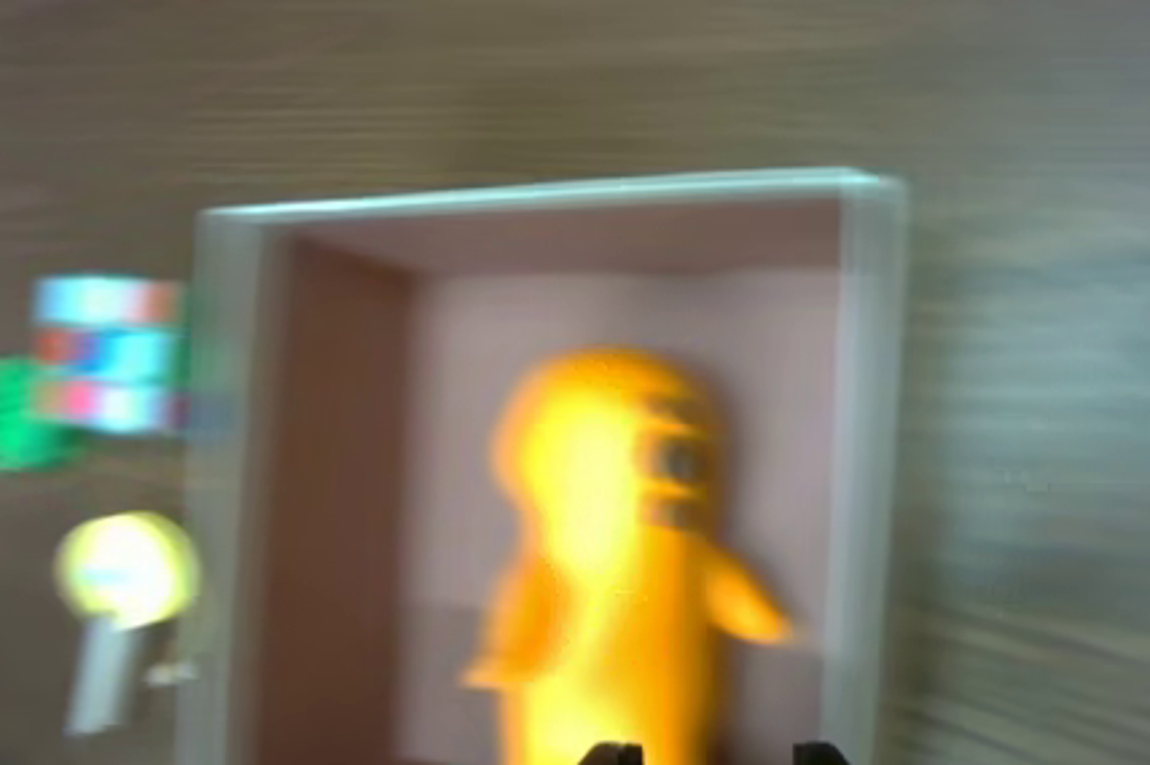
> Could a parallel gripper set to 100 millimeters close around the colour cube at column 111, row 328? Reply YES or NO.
YES.
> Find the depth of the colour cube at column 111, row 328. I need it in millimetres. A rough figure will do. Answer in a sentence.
Looking through the camera, the colour cube at column 111, row 328 is about 317 millimeters away.
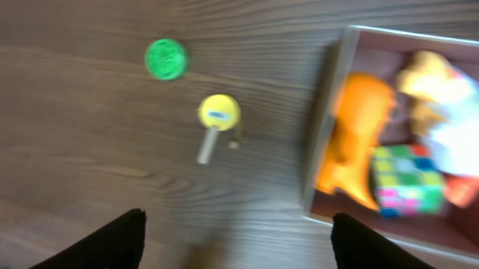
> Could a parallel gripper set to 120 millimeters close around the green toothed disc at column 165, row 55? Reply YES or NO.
YES.
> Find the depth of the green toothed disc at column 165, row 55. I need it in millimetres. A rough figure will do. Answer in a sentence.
Looking through the camera, the green toothed disc at column 165, row 55 is about 314 millimeters away.
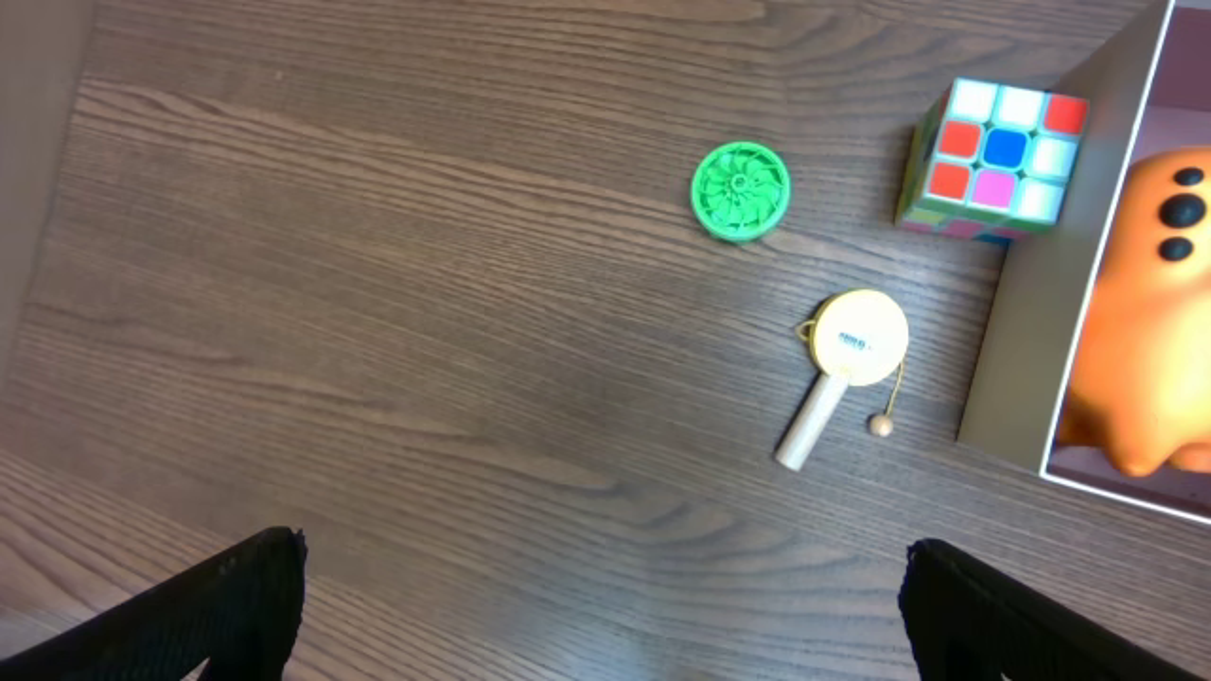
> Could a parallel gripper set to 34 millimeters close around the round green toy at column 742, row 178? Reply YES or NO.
NO.
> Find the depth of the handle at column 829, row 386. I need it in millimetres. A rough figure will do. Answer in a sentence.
Looking through the camera, the handle at column 829, row 386 is about 319 millimeters away.
